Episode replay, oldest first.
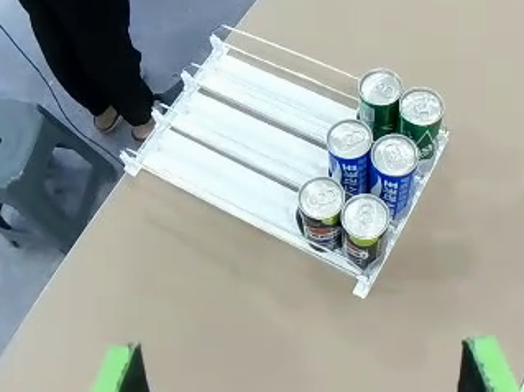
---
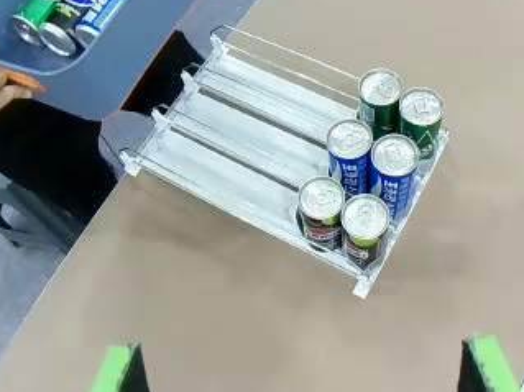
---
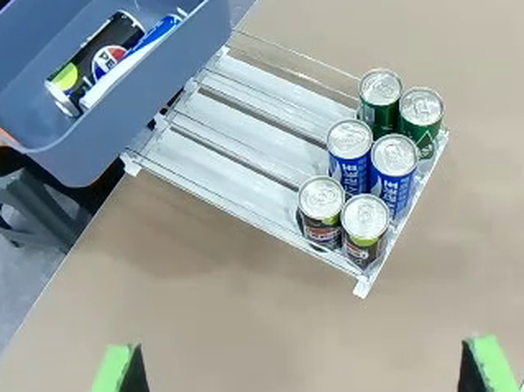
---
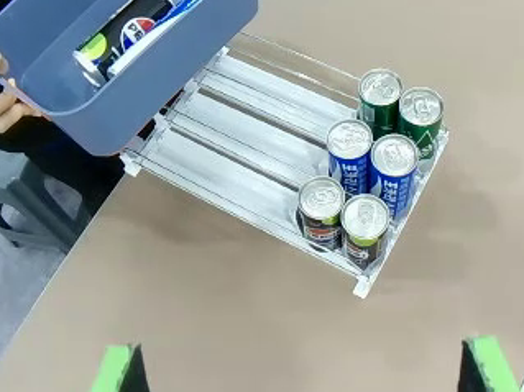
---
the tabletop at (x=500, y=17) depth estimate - 33.3 inches
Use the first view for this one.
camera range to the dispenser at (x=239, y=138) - 32.2 inches
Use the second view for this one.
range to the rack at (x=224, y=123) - 32.8 inches
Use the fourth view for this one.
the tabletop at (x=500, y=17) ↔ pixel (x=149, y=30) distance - 22.2 inches
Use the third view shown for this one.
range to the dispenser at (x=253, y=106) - 32.9 inches
